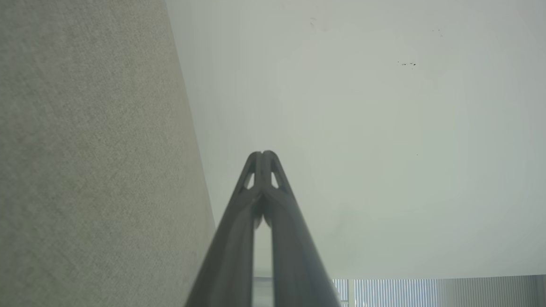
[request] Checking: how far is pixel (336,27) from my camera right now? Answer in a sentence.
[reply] From where the picture was taken, pixel (336,27) is about 19.9 in away.
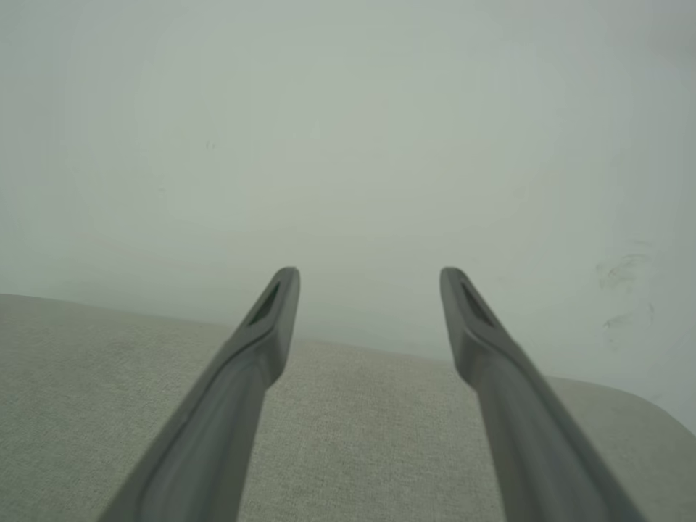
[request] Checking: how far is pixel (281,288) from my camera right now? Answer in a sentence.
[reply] From where the picture was taken, pixel (281,288) is about 3.9 in away.
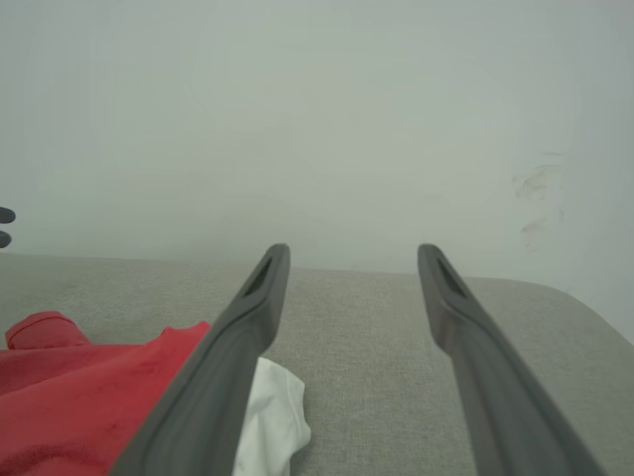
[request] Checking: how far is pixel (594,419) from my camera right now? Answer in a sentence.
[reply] From where the picture was taken, pixel (594,419) is about 9.4 in away.
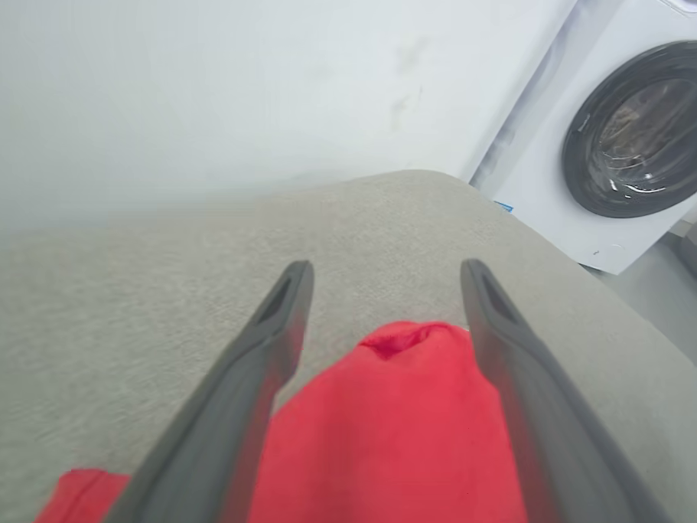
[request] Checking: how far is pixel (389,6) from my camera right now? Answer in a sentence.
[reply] From where the picture was taken, pixel (389,6) is about 19.3 in away.
